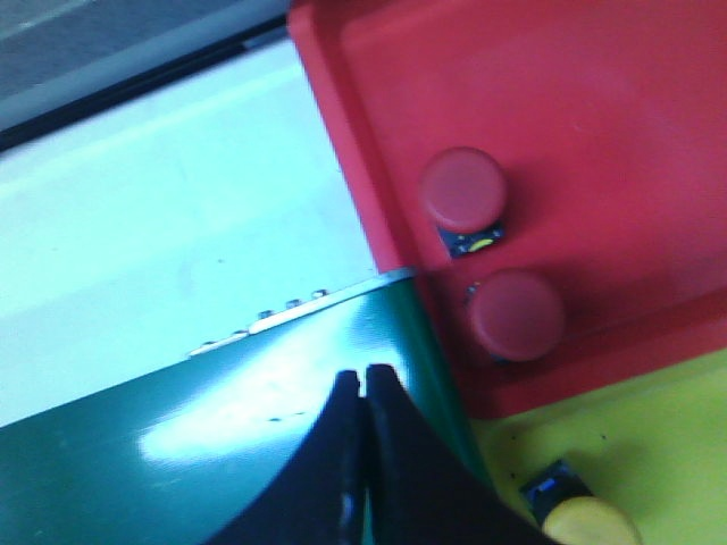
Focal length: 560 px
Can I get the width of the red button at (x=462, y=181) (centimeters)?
3.6 centimeters
